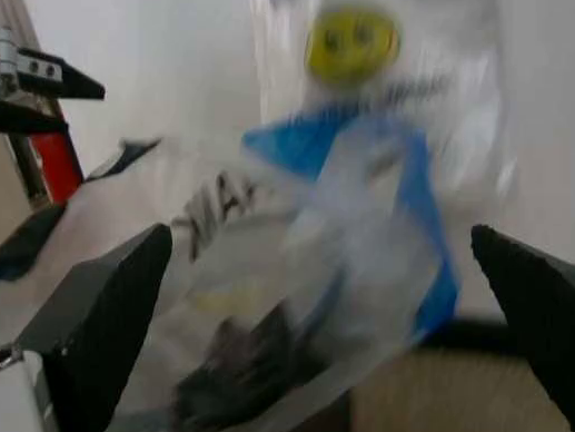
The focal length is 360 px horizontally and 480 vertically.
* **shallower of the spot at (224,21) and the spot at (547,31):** spot at (547,31)
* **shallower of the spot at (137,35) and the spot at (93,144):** spot at (137,35)
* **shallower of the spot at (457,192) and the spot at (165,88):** spot at (457,192)
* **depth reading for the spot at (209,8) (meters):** 0.610
